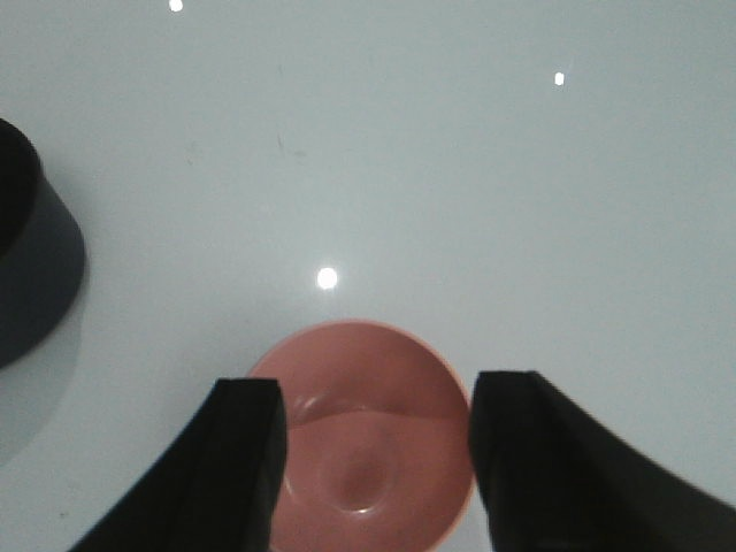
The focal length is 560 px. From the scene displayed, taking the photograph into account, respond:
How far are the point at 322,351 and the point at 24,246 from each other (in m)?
0.18

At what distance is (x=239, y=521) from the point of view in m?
0.07

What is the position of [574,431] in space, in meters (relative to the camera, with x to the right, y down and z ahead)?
(0.032, 0.026, 0.087)

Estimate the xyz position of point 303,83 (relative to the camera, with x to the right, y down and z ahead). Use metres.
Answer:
(-0.056, -0.164, 0.519)

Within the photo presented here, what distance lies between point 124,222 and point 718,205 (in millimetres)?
462

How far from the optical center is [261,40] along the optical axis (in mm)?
549

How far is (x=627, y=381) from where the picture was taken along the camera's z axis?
37.2 centimetres

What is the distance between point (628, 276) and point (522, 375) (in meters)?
0.35

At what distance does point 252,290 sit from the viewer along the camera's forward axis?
1.328 ft

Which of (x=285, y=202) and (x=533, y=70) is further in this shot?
(x=533, y=70)

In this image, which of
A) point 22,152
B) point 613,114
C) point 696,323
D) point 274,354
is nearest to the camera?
point 274,354

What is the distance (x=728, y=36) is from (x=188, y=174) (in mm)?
531

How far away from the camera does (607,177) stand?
1.522ft

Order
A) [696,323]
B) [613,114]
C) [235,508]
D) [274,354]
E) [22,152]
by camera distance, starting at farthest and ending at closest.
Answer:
[613,114] > [696,323] > [22,152] > [274,354] > [235,508]

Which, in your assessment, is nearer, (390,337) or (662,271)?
(390,337)

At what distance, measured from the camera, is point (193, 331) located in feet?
1.27

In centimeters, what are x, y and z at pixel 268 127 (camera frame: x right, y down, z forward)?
(-8.3, -11.7, 49.0)

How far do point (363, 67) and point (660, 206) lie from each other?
284 millimetres

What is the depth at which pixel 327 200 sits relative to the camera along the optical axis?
1.473 ft

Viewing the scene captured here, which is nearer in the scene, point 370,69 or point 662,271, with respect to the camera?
point 662,271

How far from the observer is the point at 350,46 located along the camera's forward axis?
0.55 metres

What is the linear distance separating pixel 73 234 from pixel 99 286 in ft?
0.14

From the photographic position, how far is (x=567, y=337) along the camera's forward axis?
1.274 ft
